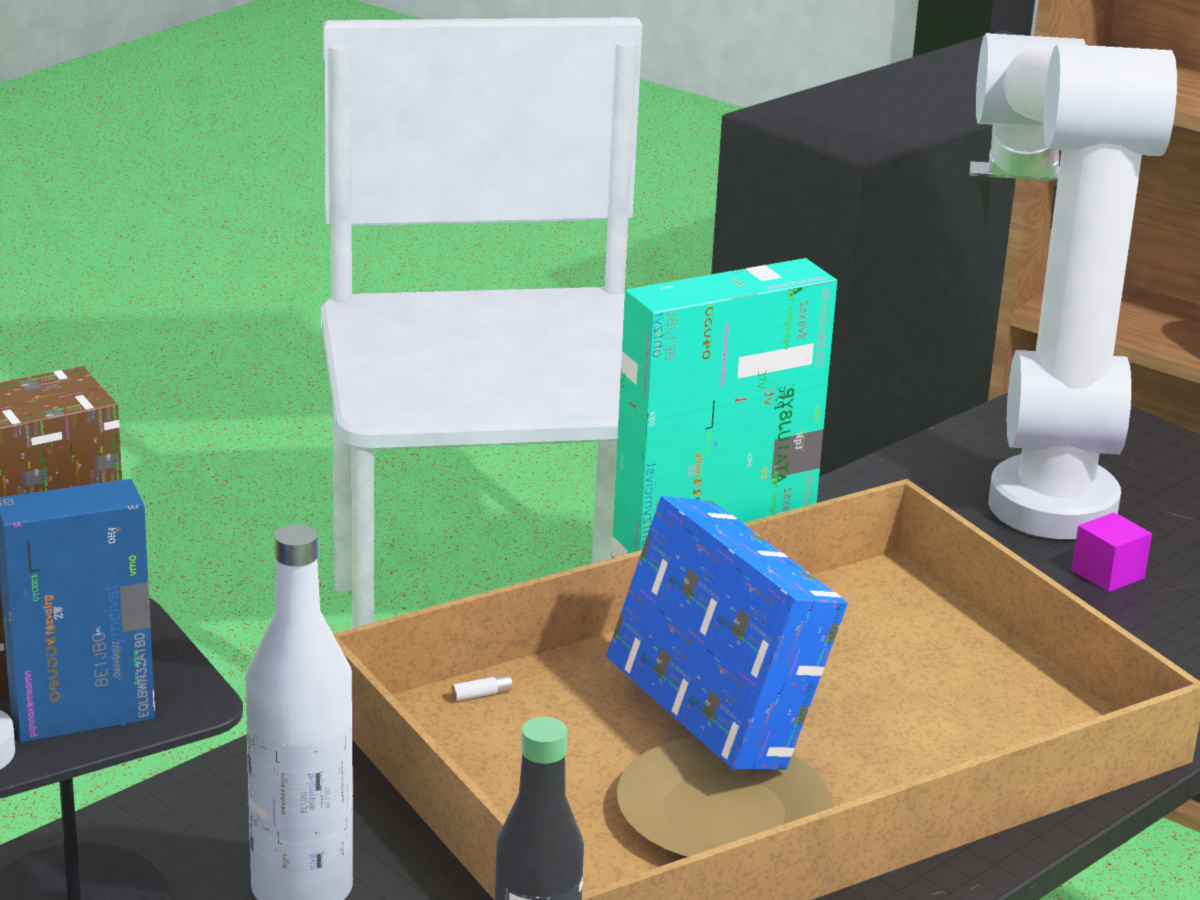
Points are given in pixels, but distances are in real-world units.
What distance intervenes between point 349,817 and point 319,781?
0.058 meters

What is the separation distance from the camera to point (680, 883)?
179.3 centimetres

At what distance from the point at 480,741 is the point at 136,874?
31.8 cm

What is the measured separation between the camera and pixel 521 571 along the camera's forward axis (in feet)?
12.088

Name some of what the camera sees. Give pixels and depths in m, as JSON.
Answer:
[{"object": "box", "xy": [725, 633], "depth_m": 1.984}, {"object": "plate", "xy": [712, 797], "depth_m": 1.979}]

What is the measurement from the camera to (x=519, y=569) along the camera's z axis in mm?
3689

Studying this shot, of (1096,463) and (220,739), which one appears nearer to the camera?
(1096,463)

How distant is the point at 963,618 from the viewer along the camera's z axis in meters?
2.248

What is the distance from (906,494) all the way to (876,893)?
53.1 cm

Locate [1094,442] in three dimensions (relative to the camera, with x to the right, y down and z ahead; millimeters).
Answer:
(469, -7, 2357)

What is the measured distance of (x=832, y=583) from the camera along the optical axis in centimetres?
229.4

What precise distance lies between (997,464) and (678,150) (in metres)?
2.837

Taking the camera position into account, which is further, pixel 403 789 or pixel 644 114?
pixel 644 114

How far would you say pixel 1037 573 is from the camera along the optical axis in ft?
7.157

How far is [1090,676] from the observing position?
2145mm

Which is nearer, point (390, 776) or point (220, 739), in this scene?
point (390, 776)

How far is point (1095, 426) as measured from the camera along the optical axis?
7.690 ft

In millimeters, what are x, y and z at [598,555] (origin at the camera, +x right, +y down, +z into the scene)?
(-2, 155, 3654)
